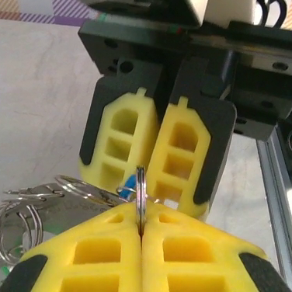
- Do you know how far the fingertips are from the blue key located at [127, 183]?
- Approximately 2.7 centimetres.
